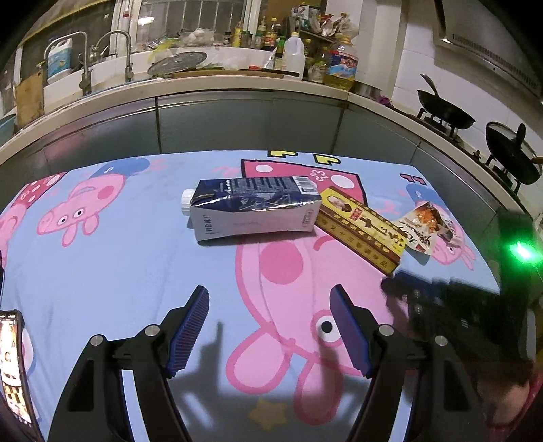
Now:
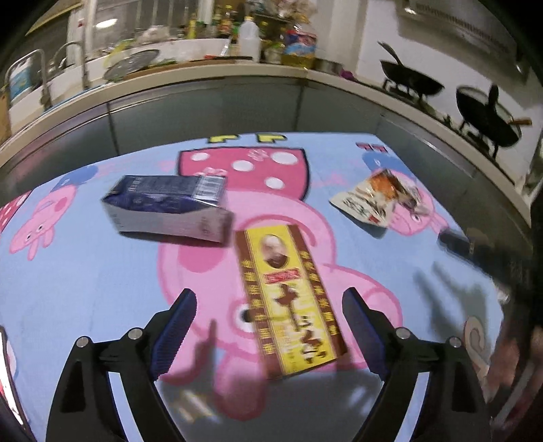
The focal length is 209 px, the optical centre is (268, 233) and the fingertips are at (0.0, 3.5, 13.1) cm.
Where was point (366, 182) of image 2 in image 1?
[413, 213]
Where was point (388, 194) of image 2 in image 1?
[431, 226]
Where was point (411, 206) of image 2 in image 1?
[447, 238]
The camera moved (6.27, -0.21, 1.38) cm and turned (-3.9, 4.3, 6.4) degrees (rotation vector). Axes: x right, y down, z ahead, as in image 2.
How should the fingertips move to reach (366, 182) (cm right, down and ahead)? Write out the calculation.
Same point in image 1: (413, 213)
Lens distortion: too large to triangulate
Depth by eye ≈ 27.4 cm
Right of the camera ≈ 14.1 cm
Down from the camera ≈ -7.5 cm
From the fingertips = (right, down, depth) - fingertips = (14.1, -7.5, 27.4) - (0.0, 3.5, 13.1) = (14.1, -11.0, 14.3) cm
Between the fingers? no
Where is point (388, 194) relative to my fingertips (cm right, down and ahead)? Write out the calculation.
Same point in image 1: (431, 226)
Lens distortion: too large to triangulate
Depth by eye ≈ 25.4 cm
Right of the camera ≈ 16.7 cm
Down from the camera ≈ -5.4 cm
From the fingertips = (right, down, depth) - fingertips = (16.7, -5.4, 25.4) - (0.0, 3.5, 13.1) = (16.7, -8.9, 12.3) cm
Between the fingers? no
